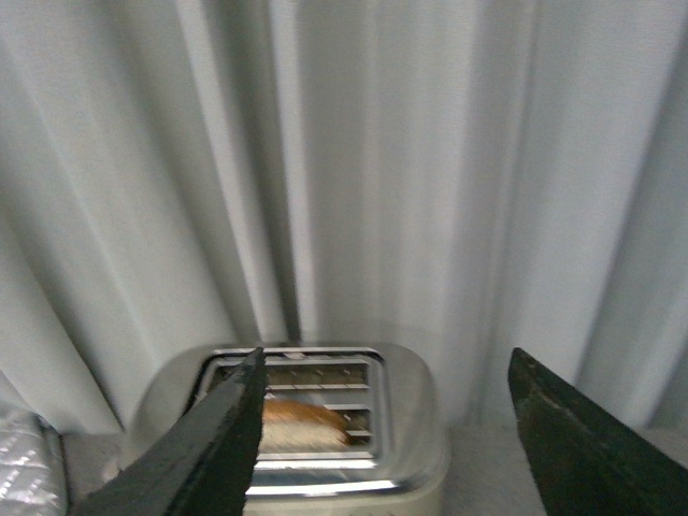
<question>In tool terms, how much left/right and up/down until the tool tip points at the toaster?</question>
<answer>Needs 4.8 centimetres to the right and 20.4 centimetres down to point at the toaster.</answer>
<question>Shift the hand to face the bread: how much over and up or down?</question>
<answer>Move the gripper 4.0 centimetres to the left and 18.2 centimetres down.</answer>
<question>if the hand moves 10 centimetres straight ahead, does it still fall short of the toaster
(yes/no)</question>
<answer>Yes</answer>
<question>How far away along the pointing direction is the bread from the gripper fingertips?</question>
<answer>The bread: 13.0 centimetres.</answer>
